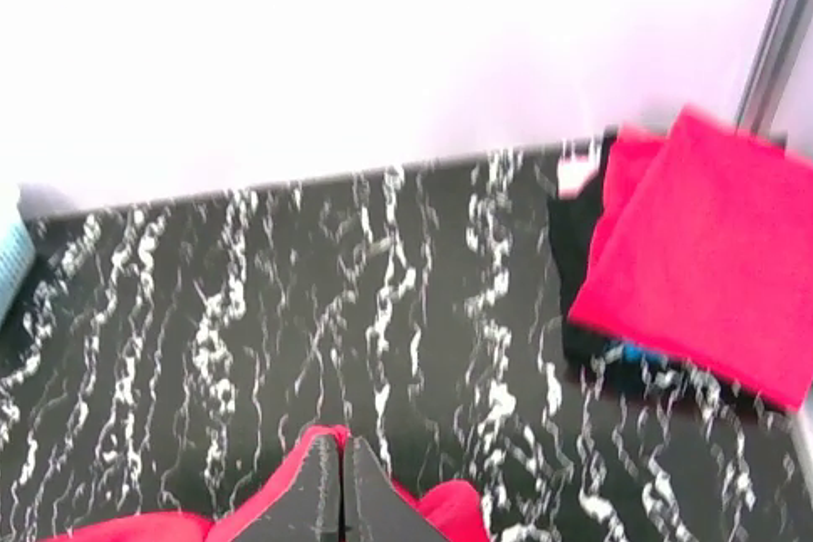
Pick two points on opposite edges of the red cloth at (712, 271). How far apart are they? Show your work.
Real span: about 20.7 cm
Opposite edges: (678, 357), (764, 142)
Span in the image = sqrt((764 - 678)^2 + (357 - 142)^2) = 232 px
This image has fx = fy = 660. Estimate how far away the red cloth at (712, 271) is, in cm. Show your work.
Distance = focal length * real span / span in the image = 660 * 20.7 / 232 = 58.9 cm
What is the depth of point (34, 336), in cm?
87.9
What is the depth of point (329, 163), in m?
0.876
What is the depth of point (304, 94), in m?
0.783
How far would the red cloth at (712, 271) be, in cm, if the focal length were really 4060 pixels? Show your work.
Distance = focal length * real span / span in the image = 4060 * 20.7 / 232 = 362.2 cm
